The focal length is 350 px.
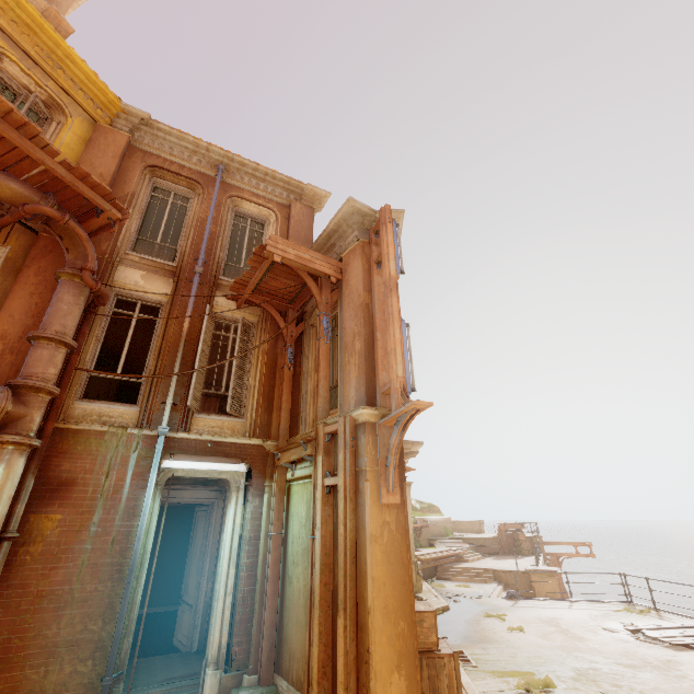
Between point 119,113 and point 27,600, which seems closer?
point 27,600

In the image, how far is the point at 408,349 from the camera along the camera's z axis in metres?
5.93

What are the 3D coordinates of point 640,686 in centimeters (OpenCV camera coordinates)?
(594, 687, 711)

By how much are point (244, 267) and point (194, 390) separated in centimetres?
418

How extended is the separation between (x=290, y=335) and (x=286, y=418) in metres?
2.20

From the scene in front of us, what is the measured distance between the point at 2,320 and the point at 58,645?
5.62 m

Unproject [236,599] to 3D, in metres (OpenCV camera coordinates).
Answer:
(-2.13, 4.87, 6.76)

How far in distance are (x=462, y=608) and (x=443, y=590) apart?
150 inches

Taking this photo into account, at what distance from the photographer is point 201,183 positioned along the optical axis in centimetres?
1029

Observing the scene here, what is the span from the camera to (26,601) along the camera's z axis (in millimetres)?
5413

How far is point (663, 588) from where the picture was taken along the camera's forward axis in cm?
5882

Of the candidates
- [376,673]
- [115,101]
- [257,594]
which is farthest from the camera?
[115,101]

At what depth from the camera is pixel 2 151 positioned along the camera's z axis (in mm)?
6178

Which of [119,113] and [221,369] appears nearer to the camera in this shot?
[119,113]

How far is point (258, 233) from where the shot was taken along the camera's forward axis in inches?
438

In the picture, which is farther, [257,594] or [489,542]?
[489,542]

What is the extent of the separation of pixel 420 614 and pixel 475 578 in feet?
53.0

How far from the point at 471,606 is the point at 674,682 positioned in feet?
23.8

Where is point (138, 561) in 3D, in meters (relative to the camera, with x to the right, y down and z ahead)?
(-3.73, 3.82, 6.24)

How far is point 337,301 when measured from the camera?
879 centimetres

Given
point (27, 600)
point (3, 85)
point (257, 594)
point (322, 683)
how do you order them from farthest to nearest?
point (3, 85)
point (257, 594)
point (27, 600)
point (322, 683)

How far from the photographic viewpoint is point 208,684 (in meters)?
6.20

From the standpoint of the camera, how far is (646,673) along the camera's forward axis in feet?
25.3
